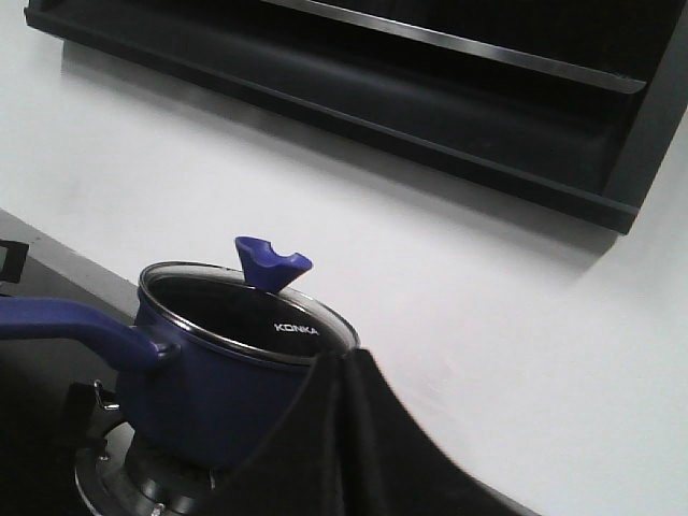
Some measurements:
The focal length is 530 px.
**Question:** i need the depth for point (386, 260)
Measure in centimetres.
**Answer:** 63.2 centimetres.

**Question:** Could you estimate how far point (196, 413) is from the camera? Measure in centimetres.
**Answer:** 34.7 centimetres.

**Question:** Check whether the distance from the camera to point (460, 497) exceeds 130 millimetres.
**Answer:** No.

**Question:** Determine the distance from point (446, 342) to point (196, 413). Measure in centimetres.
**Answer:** 33.5 centimetres.

